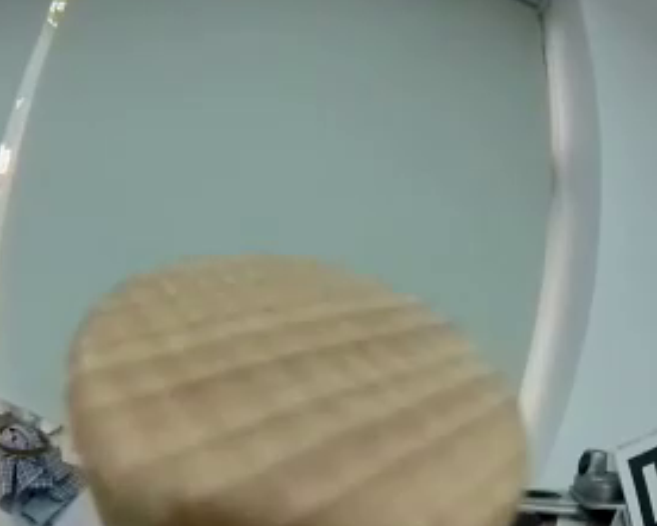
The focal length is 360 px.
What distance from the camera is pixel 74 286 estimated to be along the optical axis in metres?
0.894

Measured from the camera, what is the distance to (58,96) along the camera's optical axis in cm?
99.0

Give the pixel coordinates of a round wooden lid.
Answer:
[286, 441]

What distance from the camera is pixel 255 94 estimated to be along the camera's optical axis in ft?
3.527

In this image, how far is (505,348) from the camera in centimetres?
104.2

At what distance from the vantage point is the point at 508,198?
44.73 inches

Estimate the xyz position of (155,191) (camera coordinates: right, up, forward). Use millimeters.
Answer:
(-478, 228, 979)

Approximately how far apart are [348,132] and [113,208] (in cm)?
71.6

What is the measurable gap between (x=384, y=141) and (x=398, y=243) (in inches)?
11.81

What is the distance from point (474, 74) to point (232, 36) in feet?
2.496

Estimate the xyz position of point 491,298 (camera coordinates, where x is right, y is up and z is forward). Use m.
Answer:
(0.465, -0.084, 1.060)

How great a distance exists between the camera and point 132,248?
0.939 metres

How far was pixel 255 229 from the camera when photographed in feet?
3.282

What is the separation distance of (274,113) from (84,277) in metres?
0.742

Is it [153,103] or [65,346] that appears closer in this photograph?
[65,346]

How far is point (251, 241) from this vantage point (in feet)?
3.254
